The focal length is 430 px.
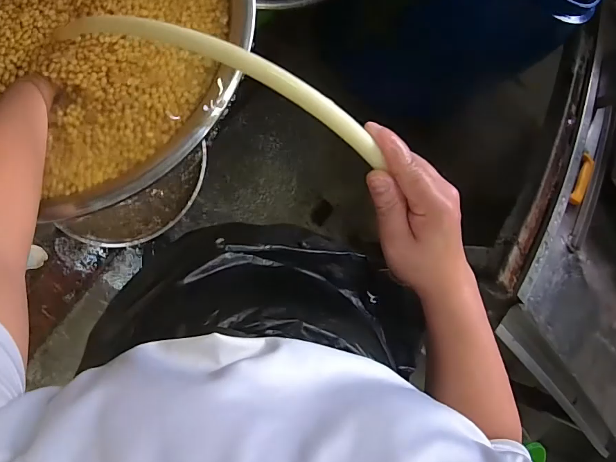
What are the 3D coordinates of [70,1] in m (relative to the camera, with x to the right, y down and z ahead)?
(-0.253, -0.261, 0.374)

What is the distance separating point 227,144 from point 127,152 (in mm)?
1012

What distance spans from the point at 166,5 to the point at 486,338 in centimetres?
49.2

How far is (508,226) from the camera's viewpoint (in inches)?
32.42

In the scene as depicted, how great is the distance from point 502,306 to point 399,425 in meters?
0.612

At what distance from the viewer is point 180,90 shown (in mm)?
430

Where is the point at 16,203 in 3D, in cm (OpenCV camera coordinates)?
(-23.2, -1.8, 28.6)

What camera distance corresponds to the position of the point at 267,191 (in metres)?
1.443

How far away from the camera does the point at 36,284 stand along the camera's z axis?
3.750ft

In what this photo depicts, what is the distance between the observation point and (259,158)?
1.431 meters

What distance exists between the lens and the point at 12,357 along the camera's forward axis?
0.205 m

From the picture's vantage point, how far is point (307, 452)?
21.0 centimetres

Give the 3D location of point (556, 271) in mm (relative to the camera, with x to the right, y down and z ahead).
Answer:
(560, 100, 823)

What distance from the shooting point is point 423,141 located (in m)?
1.304

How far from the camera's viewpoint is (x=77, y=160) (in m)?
0.404
